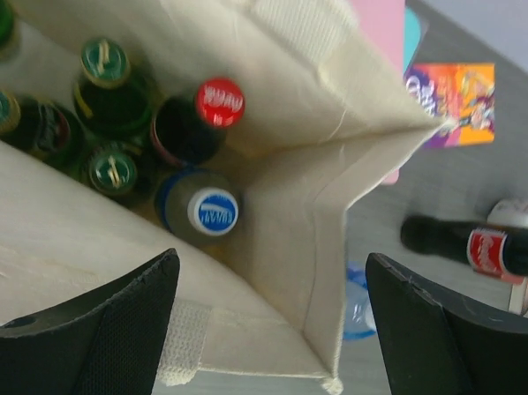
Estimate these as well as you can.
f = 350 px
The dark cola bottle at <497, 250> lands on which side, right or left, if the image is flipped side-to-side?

Left.

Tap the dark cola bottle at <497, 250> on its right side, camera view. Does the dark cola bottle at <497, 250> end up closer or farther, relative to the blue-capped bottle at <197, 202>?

Closer.

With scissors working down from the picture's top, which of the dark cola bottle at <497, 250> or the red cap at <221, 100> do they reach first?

The red cap.

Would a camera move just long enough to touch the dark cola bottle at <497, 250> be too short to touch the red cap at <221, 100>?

No.

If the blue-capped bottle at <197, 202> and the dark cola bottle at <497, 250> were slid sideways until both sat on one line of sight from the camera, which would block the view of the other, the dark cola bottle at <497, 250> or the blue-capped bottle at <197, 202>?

The blue-capped bottle.

